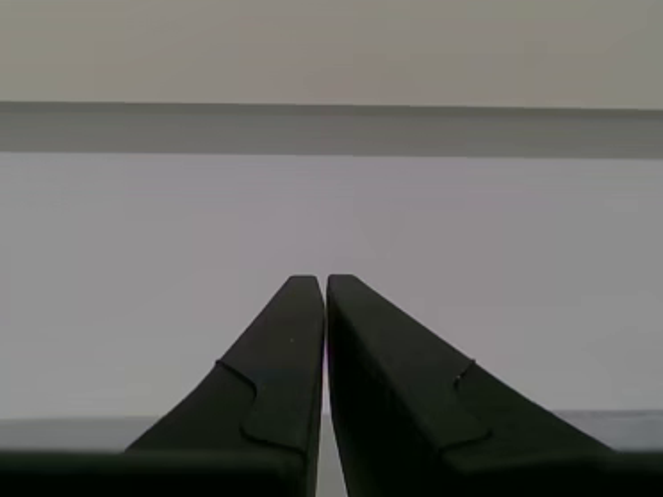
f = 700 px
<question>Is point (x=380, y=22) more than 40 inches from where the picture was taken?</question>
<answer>No</answer>
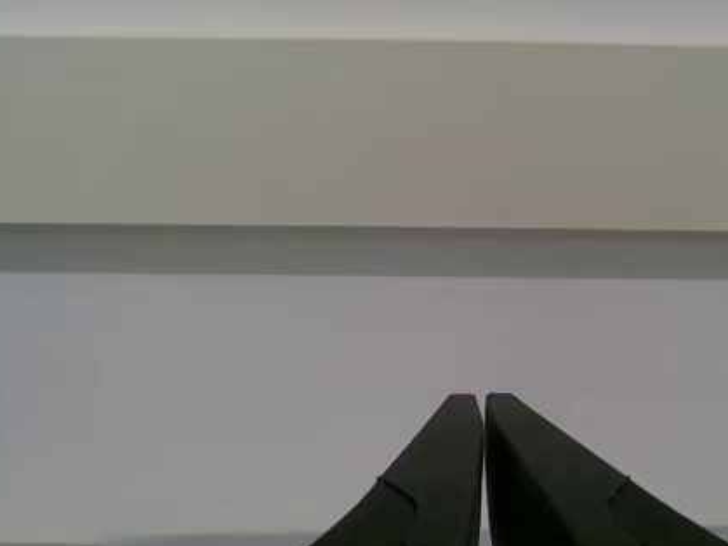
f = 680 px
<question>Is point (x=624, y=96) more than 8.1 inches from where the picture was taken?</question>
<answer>Yes</answer>
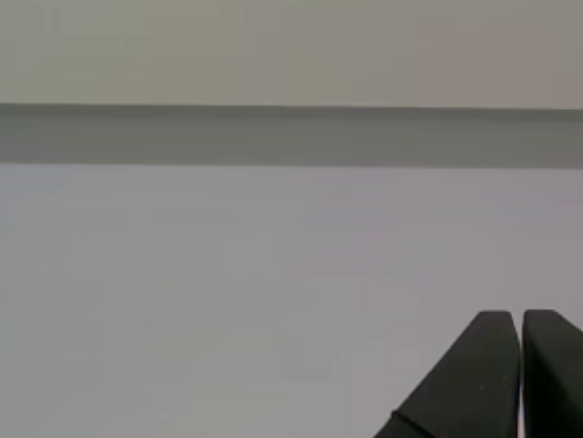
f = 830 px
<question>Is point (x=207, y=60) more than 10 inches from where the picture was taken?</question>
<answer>Yes</answer>
